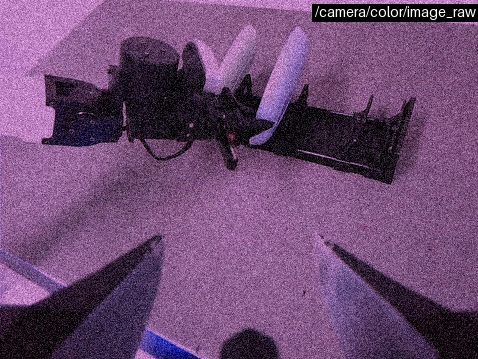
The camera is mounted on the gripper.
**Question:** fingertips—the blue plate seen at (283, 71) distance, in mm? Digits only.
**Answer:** 385

